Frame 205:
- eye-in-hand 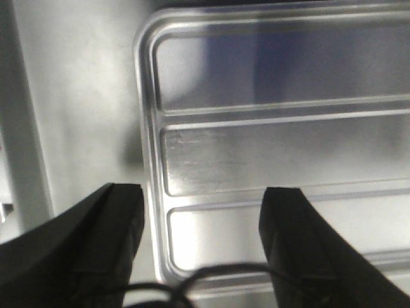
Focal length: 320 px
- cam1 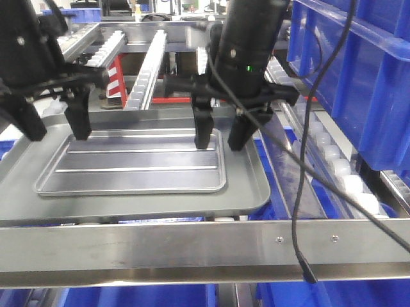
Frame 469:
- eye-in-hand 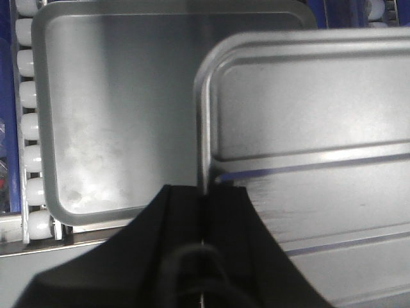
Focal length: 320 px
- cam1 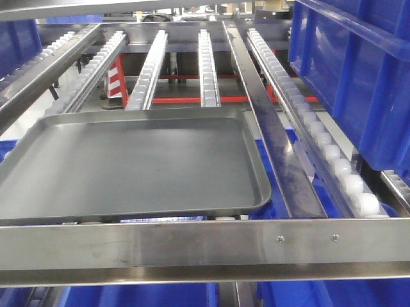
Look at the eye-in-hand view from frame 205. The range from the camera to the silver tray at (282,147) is 0.164 metres.
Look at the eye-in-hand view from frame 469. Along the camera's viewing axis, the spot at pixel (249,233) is 0.085 metres out.
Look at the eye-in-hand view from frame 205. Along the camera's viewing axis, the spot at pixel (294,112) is 0.160 metres out.
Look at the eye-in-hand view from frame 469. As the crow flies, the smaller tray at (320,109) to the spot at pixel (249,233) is 0.073 metres.
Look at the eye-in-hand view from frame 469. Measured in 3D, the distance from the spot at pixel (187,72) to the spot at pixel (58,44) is 0.143 metres.
